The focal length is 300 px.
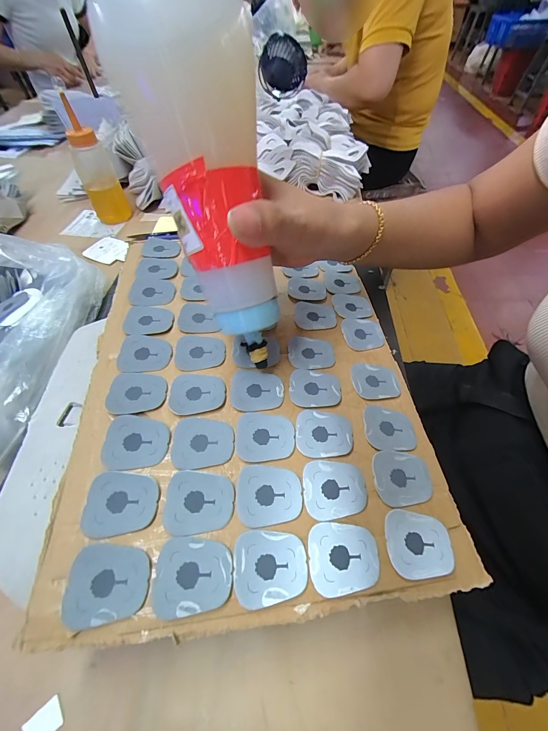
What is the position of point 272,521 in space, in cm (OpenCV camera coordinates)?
(-0.1, 9.0, 17.3)

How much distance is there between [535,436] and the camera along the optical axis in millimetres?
276

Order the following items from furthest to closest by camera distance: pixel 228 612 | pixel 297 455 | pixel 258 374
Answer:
pixel 258 374, pixel 297 455, pixel 228 612

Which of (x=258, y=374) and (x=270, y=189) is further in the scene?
(x=258, y=374)

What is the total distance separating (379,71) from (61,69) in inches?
44.58

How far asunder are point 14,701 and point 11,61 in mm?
1760

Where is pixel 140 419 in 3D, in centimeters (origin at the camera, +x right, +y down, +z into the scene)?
(-8.8, 3.6, 19.9)

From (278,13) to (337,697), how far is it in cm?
190.5

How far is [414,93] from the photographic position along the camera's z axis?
82.9 centimetres

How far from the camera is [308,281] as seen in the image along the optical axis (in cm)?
31.0

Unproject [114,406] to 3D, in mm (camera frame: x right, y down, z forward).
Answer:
(-108, 28, 205)

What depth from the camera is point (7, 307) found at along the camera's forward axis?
0.30 metres

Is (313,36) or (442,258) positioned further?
(313,36)

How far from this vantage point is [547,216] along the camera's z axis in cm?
26.4

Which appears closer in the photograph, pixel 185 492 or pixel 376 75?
pixel 185 492

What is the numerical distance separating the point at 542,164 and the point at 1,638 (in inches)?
19.25

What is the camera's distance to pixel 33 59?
1.08 m

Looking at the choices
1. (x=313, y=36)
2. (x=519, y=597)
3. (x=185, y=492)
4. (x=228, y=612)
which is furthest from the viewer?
(x=313, y=36)

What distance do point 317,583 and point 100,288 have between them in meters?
0.33

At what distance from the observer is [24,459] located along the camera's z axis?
189mm

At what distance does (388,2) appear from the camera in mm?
648

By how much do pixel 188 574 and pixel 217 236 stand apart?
179 mm

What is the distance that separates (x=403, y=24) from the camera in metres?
0.67
